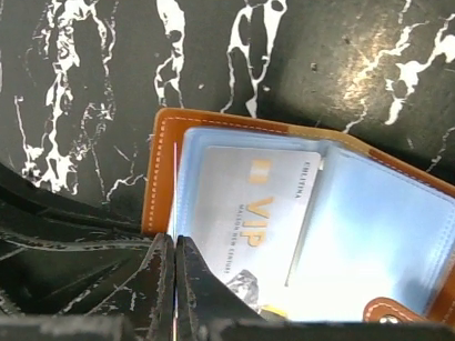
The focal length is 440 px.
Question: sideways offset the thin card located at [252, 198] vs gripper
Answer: right by 3.3 cm

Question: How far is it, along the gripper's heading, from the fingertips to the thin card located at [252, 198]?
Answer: 3.9 cm

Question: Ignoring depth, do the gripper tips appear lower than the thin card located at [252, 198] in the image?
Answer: yes

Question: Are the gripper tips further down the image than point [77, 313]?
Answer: no

